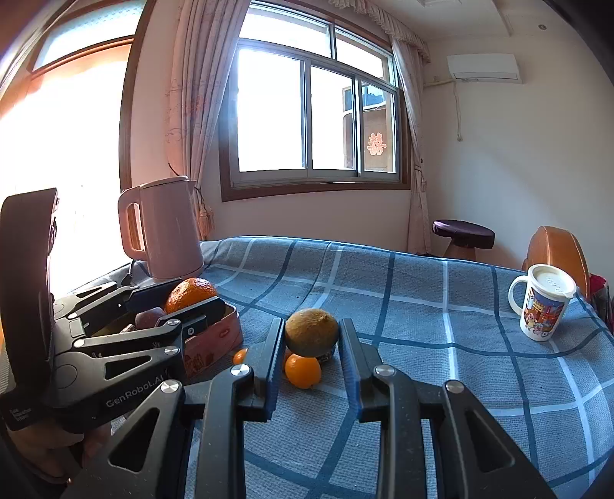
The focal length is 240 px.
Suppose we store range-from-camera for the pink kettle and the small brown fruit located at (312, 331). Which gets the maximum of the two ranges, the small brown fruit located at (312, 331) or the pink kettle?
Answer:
the pink kettle
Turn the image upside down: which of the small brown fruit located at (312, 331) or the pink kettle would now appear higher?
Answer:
the small brown fruit
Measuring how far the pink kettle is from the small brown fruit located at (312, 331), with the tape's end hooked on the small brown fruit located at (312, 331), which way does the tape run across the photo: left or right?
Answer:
left
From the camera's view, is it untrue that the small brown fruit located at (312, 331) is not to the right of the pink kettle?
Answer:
yes
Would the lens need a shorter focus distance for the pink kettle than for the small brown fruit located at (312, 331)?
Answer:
no
